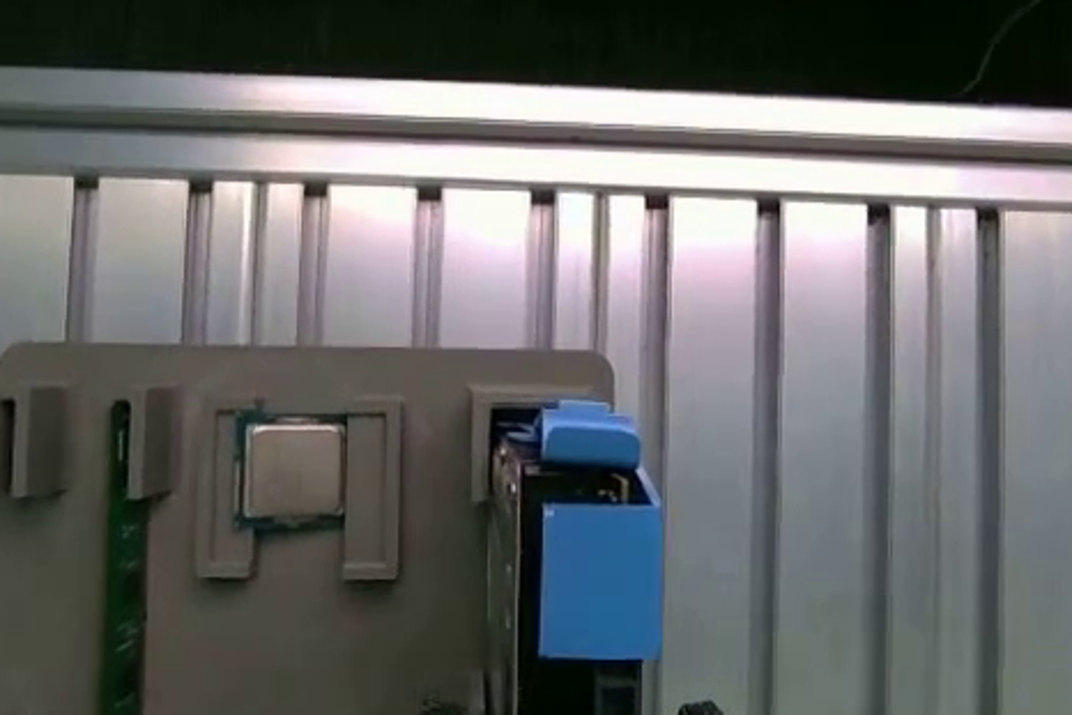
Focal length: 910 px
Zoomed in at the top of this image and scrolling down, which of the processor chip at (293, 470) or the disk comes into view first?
The processor chip.
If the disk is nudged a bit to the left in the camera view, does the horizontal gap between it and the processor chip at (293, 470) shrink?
Yes.
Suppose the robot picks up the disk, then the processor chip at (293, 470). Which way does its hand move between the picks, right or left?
Left.
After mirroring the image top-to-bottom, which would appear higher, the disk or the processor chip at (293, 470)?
The disk.
